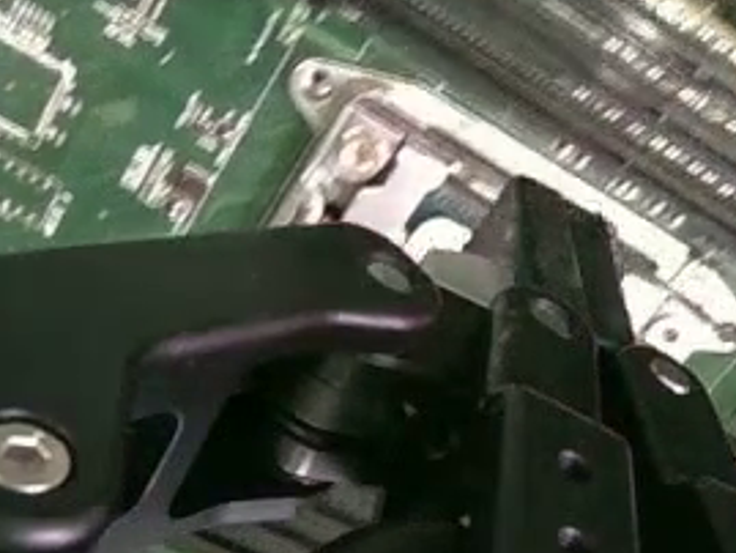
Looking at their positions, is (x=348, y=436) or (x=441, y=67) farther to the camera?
(x=441, y=67)

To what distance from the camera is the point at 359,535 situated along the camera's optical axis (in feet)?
0.28

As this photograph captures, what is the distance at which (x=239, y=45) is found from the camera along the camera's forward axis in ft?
0.64

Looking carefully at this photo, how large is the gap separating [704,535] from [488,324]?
0.121 ft

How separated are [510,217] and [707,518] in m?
0.06

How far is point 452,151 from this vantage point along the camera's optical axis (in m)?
0.20

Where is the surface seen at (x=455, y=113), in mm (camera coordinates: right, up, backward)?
(16, 29, -197)

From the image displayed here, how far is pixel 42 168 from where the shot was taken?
21.0cm

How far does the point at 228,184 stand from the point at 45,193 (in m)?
0.04

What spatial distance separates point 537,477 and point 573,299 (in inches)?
1.85

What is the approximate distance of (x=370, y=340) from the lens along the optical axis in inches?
4.14

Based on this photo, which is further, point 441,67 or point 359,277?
point 441,67

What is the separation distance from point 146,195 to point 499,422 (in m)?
0.13

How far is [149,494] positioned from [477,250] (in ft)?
0.24

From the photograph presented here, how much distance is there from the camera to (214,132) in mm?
204

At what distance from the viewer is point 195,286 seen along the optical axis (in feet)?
0.32

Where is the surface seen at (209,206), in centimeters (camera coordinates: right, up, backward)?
(-3.0, 1.3, -21.2)

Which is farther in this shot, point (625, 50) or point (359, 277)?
point (625, 50)

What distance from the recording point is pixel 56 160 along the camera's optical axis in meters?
0.21

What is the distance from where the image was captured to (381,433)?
4.38 inches

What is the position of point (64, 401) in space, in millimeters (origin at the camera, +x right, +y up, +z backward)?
(-21, -9, -78)
